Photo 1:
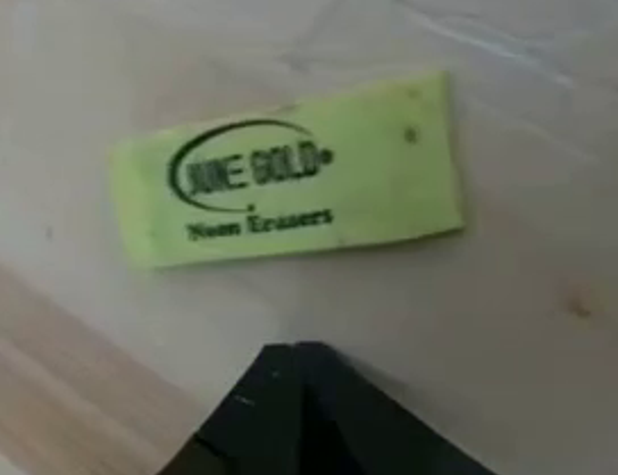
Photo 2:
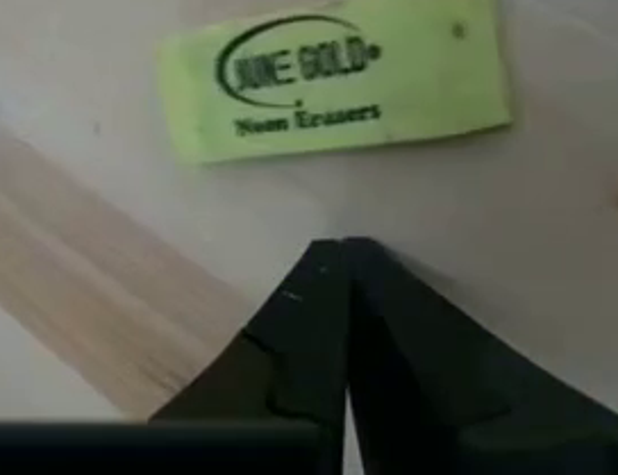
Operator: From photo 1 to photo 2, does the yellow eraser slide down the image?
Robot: No
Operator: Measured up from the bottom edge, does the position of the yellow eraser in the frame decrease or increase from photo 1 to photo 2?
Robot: Increase
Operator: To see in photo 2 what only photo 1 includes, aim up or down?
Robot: Up
